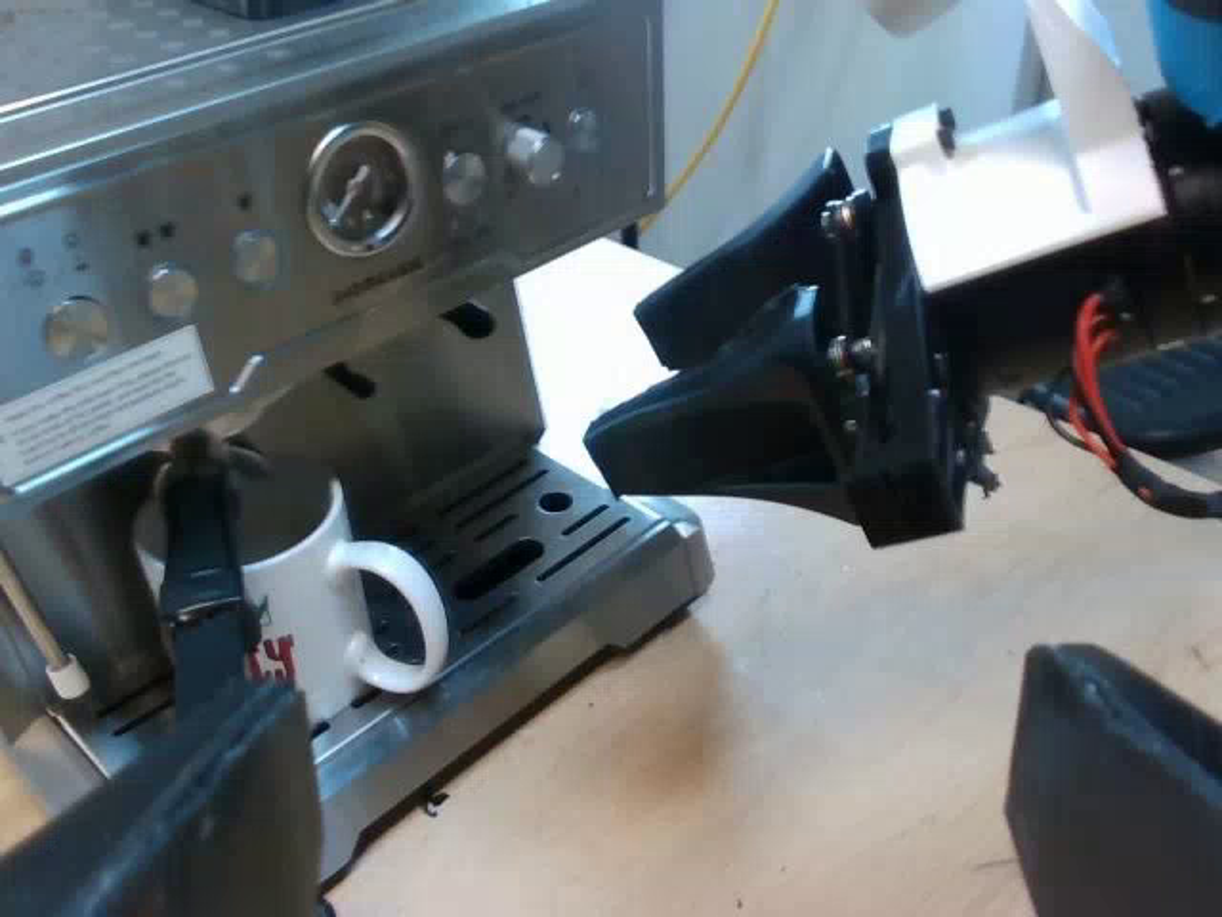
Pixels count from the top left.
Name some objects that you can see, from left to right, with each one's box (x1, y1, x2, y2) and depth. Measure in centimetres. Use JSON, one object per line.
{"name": "silver espresso machine", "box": [0, 0, 712, 879], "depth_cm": 38.0}
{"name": "white mug", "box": [134, 460, 449, 722], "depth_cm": 44.8}
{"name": "black portafilter", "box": [158, 432, 260, 716], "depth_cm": 35.2}

